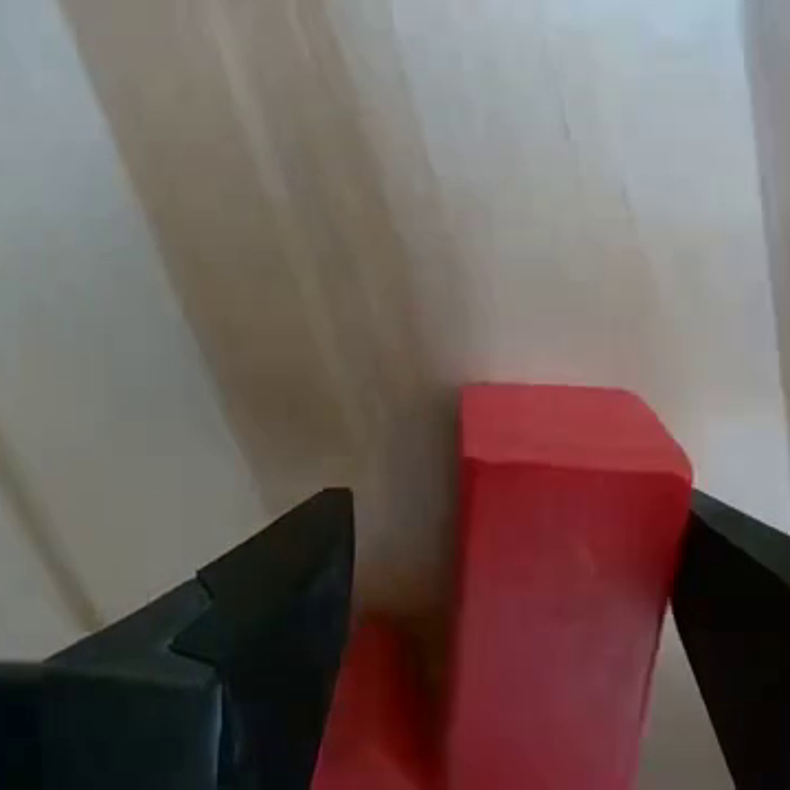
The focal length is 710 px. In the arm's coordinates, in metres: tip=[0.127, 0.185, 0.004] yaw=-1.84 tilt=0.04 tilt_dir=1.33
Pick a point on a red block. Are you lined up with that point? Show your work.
Red block: at (569, 551)
Spot straight below the gripper: (506, 517)
Offset right in the image ≈ 0.007 m
Offset up in the image ≈ 0.006 m, ignoring height (the point only appears below the landing spot because of the viewpoint)
Image right, in the arm's axes = (cos(yaw), sin(yaw)) = (cos(-1.84), sin(-1.84)) = (-0.266, -0.964)
Image up, in the arm's axes = (-sin(yaw), cos(yaw)) = (0.964, -0.266)
Move = offset right · image right + offset up · image up = 0.007 · (-0.266, -0.964) + 0.006 · (0.964, -0.266) = (0.004, -0.008) m
New position = tip + move = (0.127, 0.185) + (0.004, -0.008) = (0.131, 0.177) m
Length of the move = √(0.004² + (-0.008)²) = 0.009 m
Lined up (within 0.02 m)? 0.009 < 0.02, so yes
